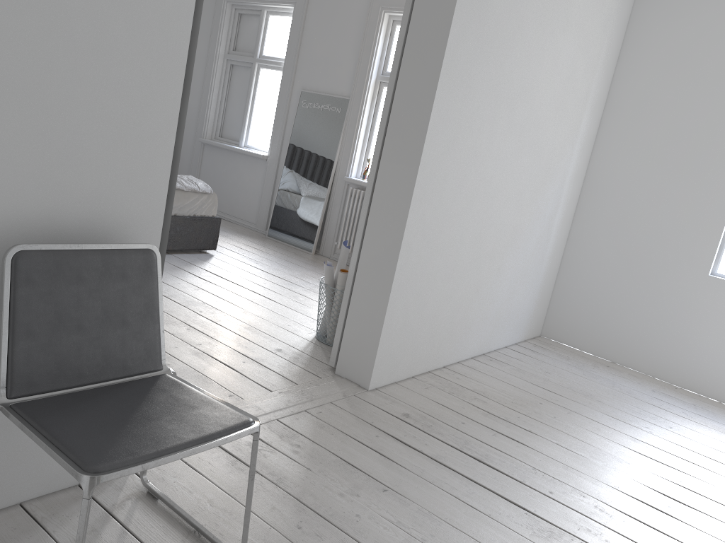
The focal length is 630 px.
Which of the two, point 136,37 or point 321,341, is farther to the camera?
point 321,341

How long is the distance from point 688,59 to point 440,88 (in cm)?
240

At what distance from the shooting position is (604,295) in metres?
4.65

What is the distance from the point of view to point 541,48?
139 inches

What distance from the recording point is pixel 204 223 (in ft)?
16.9

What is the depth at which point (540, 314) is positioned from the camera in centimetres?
482

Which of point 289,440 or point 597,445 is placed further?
point 597,445

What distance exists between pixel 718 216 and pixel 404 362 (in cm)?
246

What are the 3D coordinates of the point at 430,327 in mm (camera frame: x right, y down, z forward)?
(377, 319, 3465)

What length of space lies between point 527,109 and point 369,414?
1.99m

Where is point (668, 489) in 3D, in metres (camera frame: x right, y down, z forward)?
(1.35, 0.97, 2.76)

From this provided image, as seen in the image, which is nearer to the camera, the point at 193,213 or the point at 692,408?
the point at 692,408

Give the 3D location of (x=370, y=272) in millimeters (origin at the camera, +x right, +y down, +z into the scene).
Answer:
(40, 16, 3104)

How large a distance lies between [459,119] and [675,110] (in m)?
2.13

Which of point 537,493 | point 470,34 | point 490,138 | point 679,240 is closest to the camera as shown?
point 537,493

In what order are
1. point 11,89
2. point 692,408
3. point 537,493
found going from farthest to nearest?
point 692,408
point 537,493
point 11,89

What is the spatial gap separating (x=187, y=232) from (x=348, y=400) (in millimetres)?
2638

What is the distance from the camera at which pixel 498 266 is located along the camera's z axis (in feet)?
13.0

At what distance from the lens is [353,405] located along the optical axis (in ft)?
9.61

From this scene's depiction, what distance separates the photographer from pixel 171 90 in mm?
1797

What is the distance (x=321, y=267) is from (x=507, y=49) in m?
2.93

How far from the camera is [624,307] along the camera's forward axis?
4.57 m

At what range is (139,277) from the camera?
1.73 m
